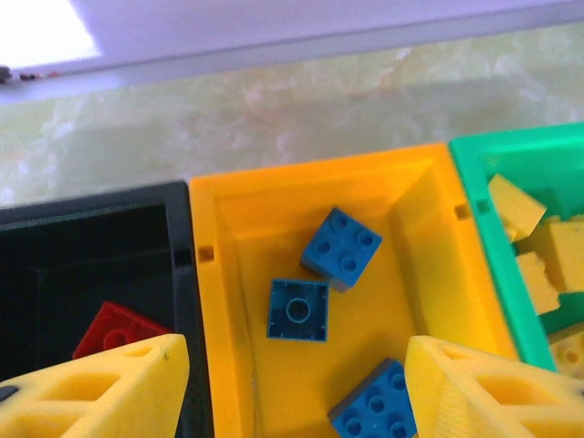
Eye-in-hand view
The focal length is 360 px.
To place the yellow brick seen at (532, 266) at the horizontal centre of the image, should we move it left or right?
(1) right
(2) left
2
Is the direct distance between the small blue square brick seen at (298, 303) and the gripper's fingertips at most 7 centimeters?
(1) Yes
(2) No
2
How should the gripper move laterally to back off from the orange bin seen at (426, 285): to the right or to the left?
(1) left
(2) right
1
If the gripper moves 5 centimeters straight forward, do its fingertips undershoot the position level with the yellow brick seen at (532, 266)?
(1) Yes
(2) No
1
